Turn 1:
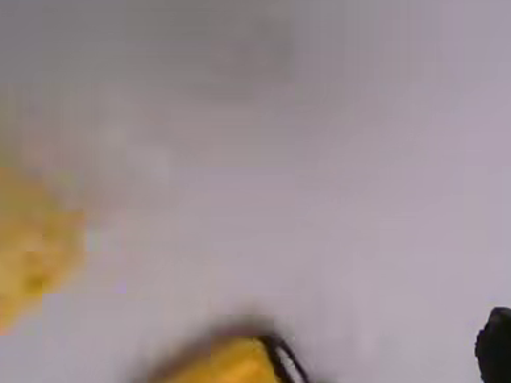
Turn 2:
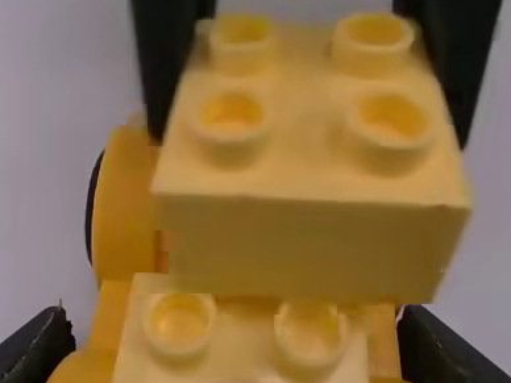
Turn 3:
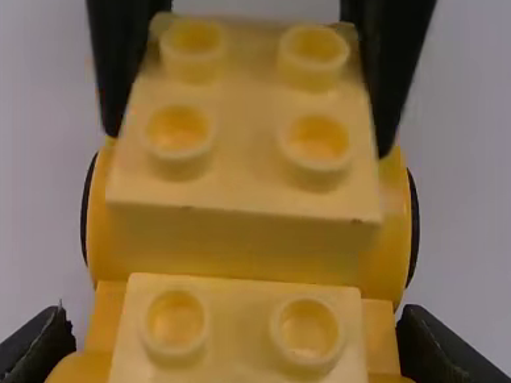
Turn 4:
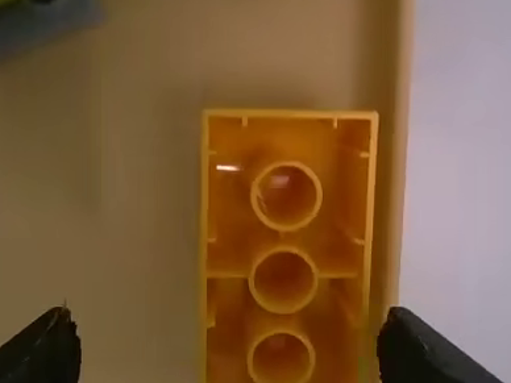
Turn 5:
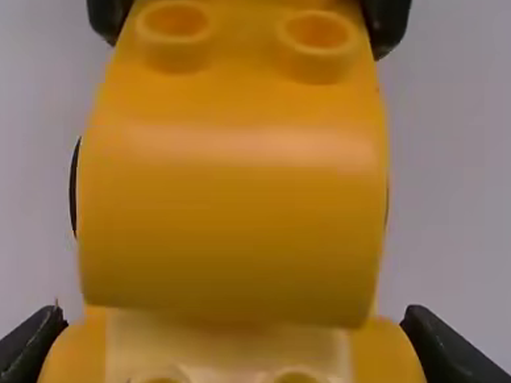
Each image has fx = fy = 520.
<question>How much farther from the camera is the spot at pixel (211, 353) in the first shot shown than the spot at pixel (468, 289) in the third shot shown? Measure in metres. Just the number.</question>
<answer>0.073</answer>
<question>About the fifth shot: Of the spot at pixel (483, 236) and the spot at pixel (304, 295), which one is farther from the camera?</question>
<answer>spot at pixel (483, 236)</answer>
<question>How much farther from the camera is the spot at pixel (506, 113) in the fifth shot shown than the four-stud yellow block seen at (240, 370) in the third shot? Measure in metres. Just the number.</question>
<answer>0.076</answer>
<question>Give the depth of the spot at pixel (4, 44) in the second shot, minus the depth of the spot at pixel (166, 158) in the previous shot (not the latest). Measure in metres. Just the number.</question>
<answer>0.035</answer>
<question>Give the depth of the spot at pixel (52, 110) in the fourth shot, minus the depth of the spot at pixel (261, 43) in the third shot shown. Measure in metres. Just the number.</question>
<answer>0.033</answer>
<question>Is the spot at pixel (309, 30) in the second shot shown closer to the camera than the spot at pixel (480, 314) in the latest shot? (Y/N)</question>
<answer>Y.</answer>
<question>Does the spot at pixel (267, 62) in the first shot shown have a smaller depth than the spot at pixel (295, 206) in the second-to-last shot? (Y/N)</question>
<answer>N.</answer>
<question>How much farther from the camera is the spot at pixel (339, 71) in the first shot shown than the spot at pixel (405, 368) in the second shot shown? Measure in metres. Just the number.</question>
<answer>0.049</answer>
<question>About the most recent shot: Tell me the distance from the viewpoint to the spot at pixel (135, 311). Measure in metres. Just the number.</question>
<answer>0.067</answer>
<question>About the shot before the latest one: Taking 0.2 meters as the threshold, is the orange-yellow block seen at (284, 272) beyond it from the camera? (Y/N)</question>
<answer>N.</answer>
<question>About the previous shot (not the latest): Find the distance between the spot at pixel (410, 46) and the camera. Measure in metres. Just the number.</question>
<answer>0.115</answer>
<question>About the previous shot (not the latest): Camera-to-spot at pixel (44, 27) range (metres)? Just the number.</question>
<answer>0.101</answer>
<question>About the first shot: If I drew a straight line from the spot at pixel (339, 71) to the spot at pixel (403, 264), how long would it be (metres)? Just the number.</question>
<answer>0.082</answer>
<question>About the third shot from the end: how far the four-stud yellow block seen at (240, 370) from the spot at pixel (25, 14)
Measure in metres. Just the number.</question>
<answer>0.146</answer>
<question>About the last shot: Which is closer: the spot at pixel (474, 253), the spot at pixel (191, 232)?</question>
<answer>spot at pixel (191, 232)</answer>
